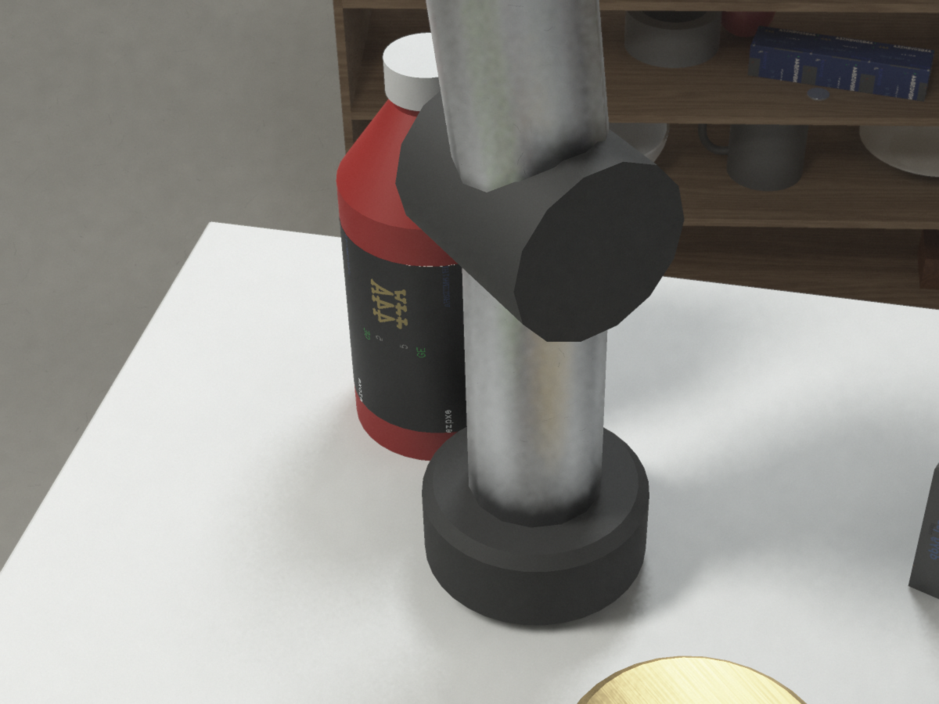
The z-distance from the camera to pixel 614,428 is 641 mm.
From pixel 518,533 to pixel 614,428 it is 103 mm.
The real-world distance between pixel 447,308 and pixel 15,362 is approximately 1629 mm.
